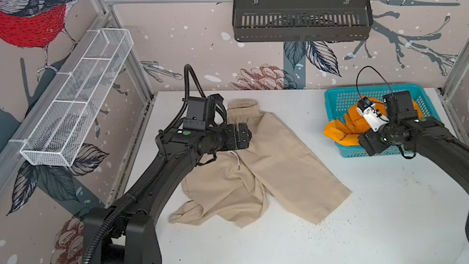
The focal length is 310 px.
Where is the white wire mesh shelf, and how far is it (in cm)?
(54, 138), 70.6 cm
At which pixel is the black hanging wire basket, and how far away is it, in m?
(254, 21), 0.951 m
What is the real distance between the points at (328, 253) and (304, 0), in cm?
72.0
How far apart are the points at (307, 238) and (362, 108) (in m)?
0.392
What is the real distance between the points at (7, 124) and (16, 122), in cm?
1.6
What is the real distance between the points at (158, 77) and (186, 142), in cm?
69.7
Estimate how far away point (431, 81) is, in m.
1.218
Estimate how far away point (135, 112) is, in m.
1.199
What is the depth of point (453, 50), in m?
1.122
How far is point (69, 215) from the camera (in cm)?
83.4
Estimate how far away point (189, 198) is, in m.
0.933
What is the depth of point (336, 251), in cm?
84.8
